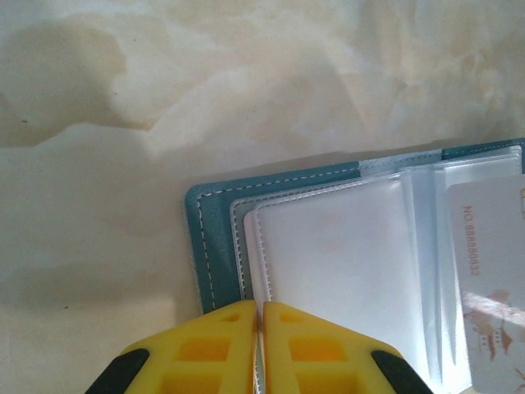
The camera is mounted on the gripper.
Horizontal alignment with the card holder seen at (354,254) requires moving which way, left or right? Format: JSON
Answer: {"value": "right"}
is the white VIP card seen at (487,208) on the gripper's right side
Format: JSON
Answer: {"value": true}
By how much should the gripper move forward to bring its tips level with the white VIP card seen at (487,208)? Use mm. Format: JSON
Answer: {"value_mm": 37}
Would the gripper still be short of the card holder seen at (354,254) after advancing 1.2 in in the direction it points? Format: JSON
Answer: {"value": false}
